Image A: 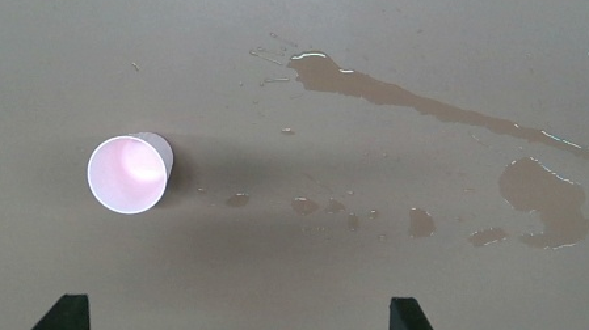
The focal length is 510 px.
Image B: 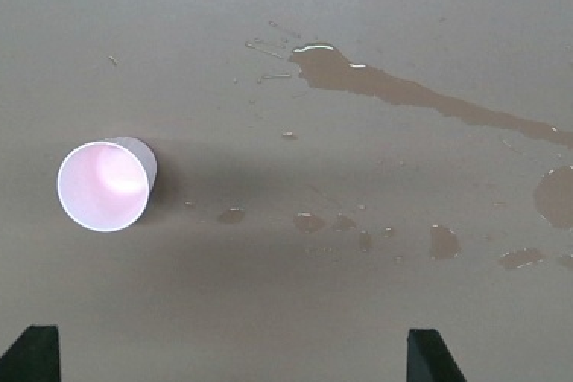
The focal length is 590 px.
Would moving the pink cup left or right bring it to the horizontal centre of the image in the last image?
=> Right
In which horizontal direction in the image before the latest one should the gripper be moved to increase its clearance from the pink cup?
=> Right
